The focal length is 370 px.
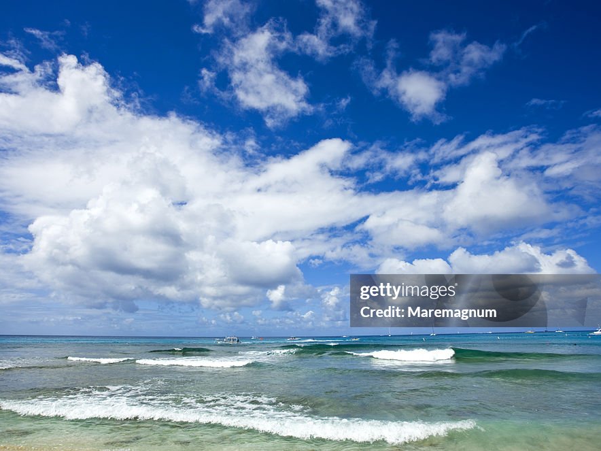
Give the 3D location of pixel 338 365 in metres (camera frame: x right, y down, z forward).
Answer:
(3.09, 11.81, 30.85)

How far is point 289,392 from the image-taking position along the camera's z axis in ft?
58.5

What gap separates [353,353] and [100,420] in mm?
36344

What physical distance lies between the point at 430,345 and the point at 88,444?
63.7 m

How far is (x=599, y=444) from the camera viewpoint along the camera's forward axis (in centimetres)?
1040

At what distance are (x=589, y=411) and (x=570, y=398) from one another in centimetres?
266

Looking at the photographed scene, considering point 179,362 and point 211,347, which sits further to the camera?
point 211,347

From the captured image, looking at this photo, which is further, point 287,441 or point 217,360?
point 217,360

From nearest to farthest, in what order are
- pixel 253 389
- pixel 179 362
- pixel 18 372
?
pixel 253 389
pixel 18 372
pixel 179 362

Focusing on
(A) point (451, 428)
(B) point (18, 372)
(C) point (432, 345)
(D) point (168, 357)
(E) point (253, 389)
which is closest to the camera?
(A) point (451, 428)

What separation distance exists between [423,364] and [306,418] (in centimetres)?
2086

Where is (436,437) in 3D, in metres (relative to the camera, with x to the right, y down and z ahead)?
(3.89, 6.11, 10.74)

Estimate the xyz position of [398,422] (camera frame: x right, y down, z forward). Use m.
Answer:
(3.19, 6.47, 12.17)

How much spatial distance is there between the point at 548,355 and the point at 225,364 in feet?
104

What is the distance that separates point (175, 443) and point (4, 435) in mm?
5391

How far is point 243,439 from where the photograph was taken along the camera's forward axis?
10495 millimetres

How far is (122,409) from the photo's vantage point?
13.5 metres

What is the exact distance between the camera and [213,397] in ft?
54.7

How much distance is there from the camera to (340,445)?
10114mm

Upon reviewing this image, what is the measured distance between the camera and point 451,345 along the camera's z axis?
212ft

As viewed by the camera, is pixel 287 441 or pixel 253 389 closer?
pixel 287 441

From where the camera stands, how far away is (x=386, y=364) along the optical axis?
1207 inches

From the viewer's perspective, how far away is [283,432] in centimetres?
1123
